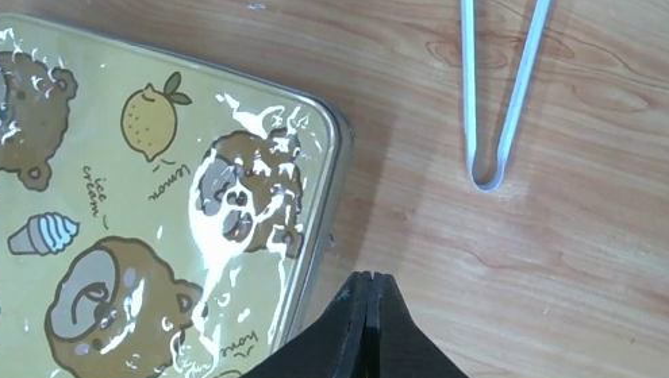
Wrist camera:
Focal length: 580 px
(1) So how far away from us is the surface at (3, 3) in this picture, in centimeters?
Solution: About 35.5 centimeters.
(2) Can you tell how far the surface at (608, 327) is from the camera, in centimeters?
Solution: About 32.7 centimeters.
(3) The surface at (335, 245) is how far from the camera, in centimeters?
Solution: About 34.4 centimeters.
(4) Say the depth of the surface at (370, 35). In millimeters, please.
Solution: About 331 millimeters.
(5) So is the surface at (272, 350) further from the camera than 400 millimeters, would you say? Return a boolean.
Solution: False
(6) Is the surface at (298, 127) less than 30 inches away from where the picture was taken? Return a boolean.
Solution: True
